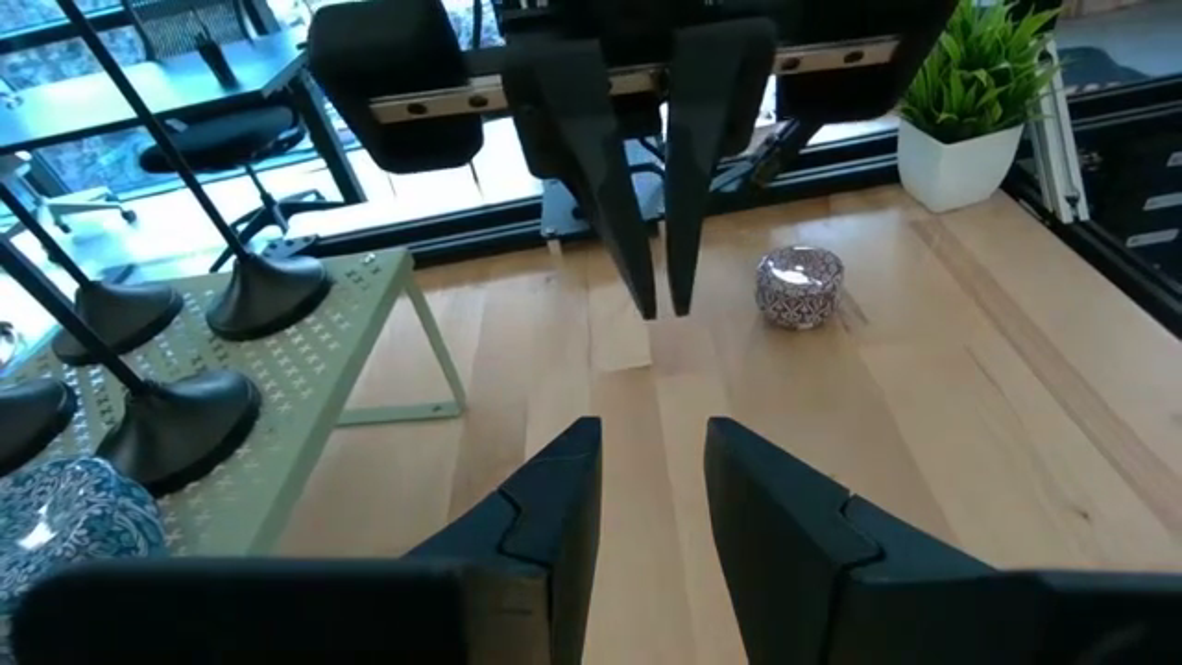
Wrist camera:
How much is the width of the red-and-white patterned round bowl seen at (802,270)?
5.7 centimetres.

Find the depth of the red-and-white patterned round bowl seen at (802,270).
42.3 centimetres.

